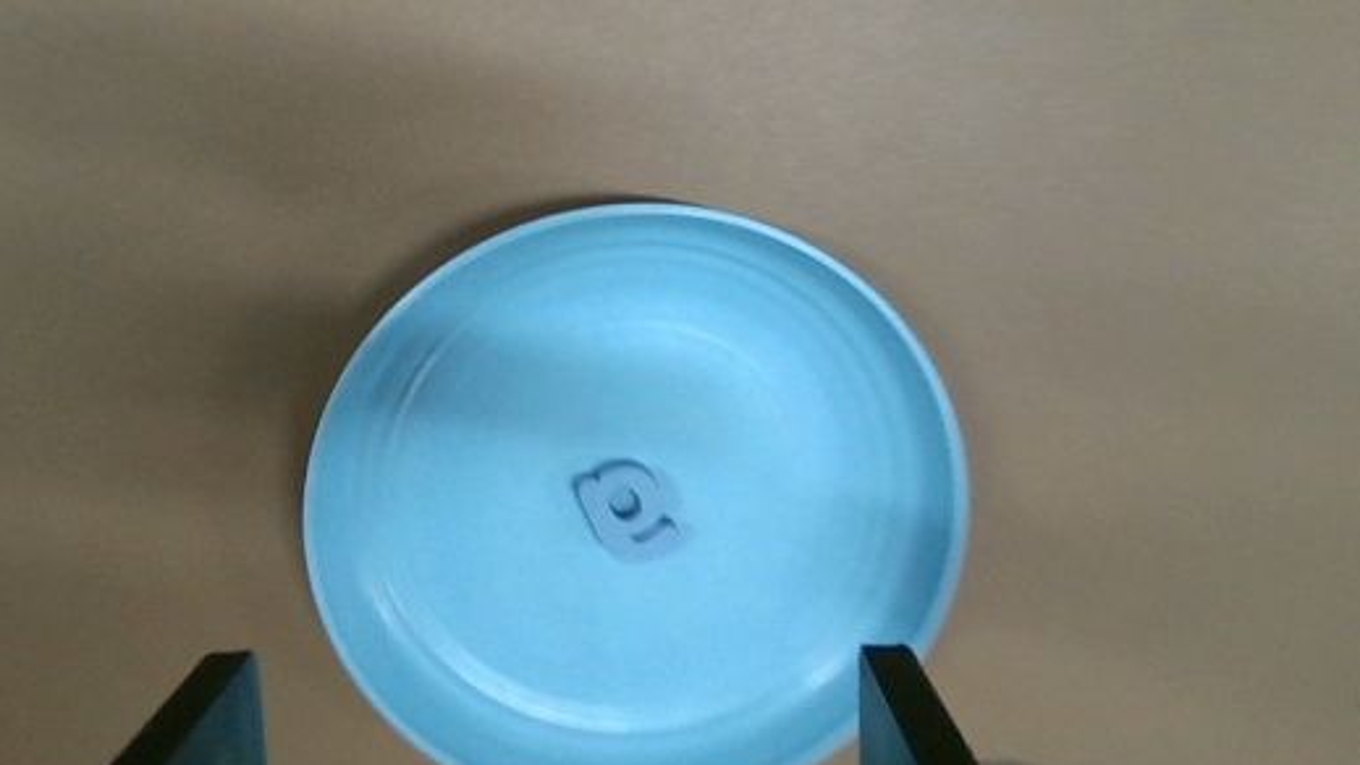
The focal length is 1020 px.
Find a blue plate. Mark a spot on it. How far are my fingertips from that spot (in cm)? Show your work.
Where the fingertips would meet: at (562, 661), depth ≈ 16.4 cm
Blue plate: at (638, 470), depth ≈ 31.3 cm
Ahead = object depth - fingertip depth = 31.3 - 16.4 = 14.9 cm
Right of the fingertips ≈ 1.3 cm
Down from the fingertips ≈ -0.5 cm
Straight-line distance = √(ahead² + right² + down²) = √(14.9² + 1.3² + (-0.5)²) = 15.0 cm
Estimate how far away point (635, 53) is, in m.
0.295
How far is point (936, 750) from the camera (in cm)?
11.7
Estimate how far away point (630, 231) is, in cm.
29.1
